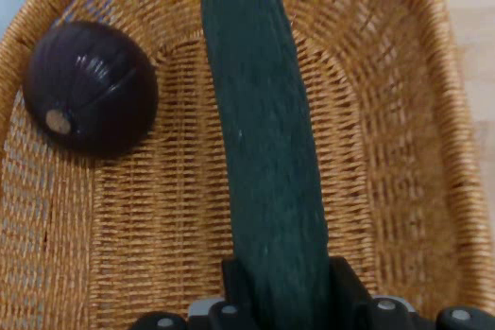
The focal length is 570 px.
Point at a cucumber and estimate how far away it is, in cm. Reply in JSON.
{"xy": [267, 179], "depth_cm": 17.5}
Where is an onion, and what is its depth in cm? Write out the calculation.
Pixel: (89, 88)
Opposite edges: (79, 151), (102, 24)
Span in the image = √((102 − 79)² + (151 − 24)²) = 129 px
Physical span ≈ 6.7 cm
Depth = focal length × physical span / span in the image = 570 × 6.7 / 129 = 29.6 cm
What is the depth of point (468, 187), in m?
0.239
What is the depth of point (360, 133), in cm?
31.1
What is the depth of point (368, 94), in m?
0.310
